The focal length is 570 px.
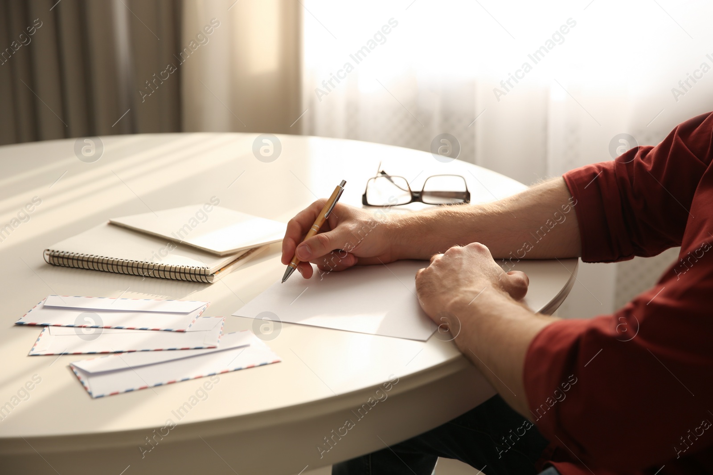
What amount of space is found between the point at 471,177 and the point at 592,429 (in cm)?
77

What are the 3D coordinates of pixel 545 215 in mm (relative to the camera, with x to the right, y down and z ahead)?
(319, -37, 963)

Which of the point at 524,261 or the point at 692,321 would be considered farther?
the point at 524,261

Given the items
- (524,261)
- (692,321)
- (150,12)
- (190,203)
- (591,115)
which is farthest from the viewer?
(150,12)

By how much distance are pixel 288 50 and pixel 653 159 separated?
5.62 ft

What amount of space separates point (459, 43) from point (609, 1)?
0.48 metres

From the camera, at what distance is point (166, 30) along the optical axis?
92.5 inches

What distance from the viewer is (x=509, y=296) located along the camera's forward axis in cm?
73

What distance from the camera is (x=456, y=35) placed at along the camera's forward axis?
199 cm

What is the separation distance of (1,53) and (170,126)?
802 mm

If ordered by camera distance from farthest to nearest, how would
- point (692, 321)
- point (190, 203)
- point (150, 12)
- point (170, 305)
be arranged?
point (150, 12), point (190, 203), point (170, 305), point (692, 321)

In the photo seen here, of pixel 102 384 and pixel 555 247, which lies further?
pixel 555 247

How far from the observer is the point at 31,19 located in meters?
2.42

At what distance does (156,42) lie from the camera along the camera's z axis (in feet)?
7.83

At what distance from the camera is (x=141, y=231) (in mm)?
936

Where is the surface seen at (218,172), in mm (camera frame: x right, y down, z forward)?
(-316, -149, 1304)

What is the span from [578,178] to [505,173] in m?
1.11

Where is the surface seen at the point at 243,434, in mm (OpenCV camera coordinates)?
(-103, 180, 521)

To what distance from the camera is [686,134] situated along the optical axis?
0.89m

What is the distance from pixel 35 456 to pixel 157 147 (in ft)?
3.58

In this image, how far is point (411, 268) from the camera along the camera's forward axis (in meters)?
0.87

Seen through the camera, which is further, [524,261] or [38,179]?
[38,179]

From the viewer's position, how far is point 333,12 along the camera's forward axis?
2146 millimetres
